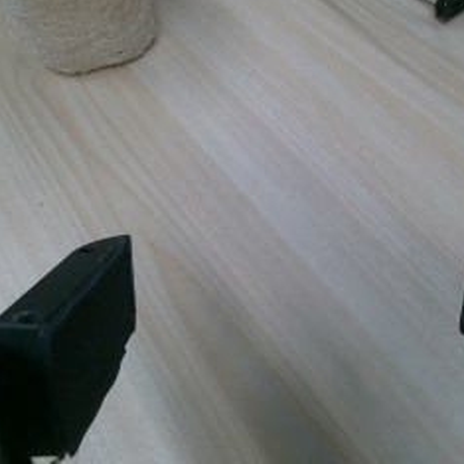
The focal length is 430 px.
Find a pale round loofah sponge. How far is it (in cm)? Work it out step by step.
Location: (85, 28)
Edges: (18, 31), (154, 31)
Apparent span = 154 - 18 = 136 px
Physical span ≈ 5.6 cm
Depth = focal length * physical span / apparent span = 430 * 5.6 / 136 = 17.7 cm
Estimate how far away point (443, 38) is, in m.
0.202
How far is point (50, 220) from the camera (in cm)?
16.4
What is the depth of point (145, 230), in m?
0.162
